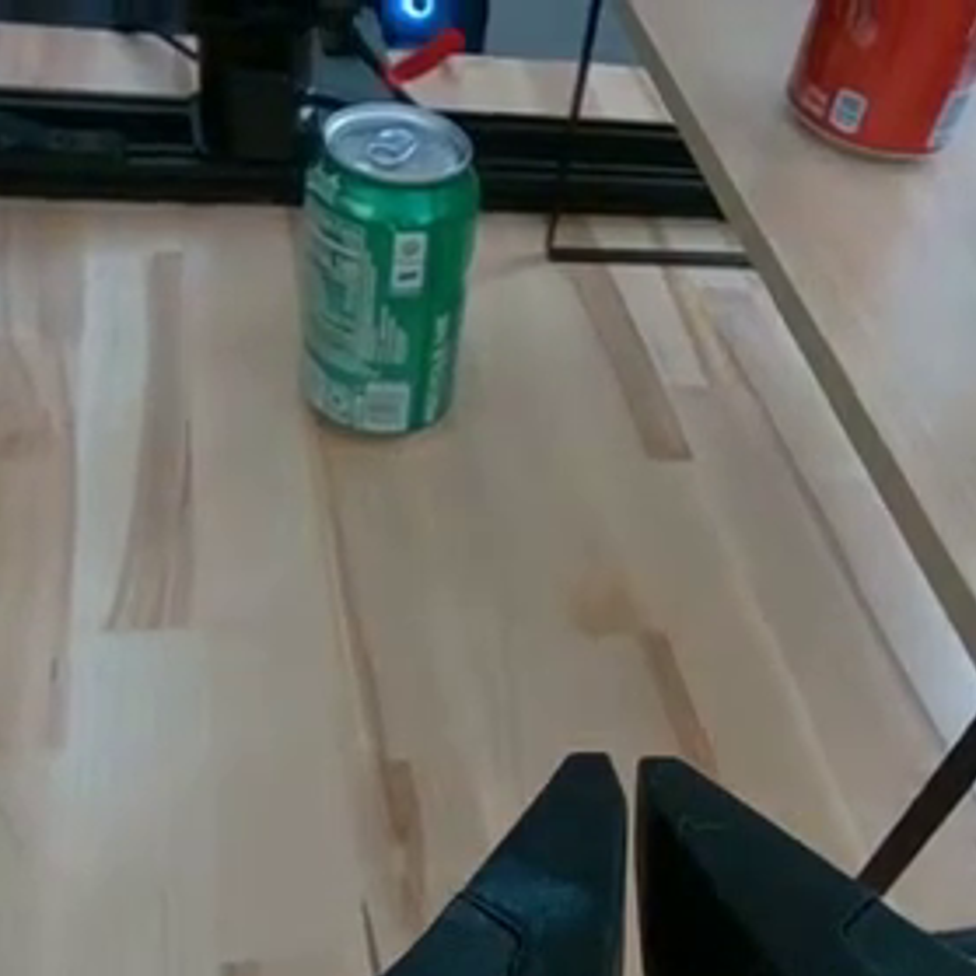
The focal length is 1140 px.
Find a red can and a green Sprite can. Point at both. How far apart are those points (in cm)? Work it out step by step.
Red can: pixel (893, 54), depth ≈ 40.0 cm
Green Sprite can: pixel (390, 176), depth ≈ 40.1 cm
Gap in the image plane ≈ 18.3 cm
Depth gap = 40.1 - 40.0 = 0.1 cm
Total distance = √(gap in the image plane² + depth gap²) = √(18.3² + 0.1²) = 18.3 cm
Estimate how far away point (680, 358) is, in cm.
57.0
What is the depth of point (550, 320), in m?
0.572
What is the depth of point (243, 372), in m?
0.506
